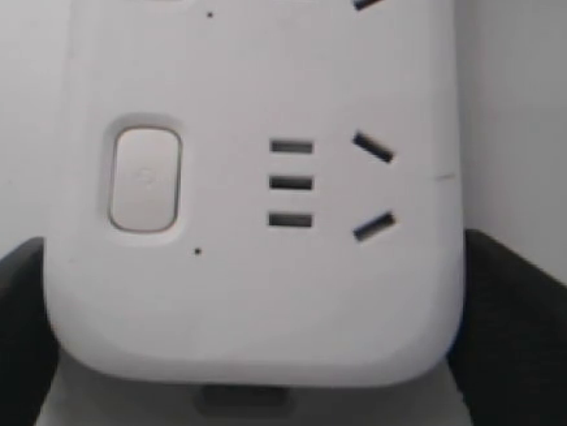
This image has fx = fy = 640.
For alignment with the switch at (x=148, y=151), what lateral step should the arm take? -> The side offset from the fingertips to the switch at (x=148, y=151) works out to 0.018 metres to the left.
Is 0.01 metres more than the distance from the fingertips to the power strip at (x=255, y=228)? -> no
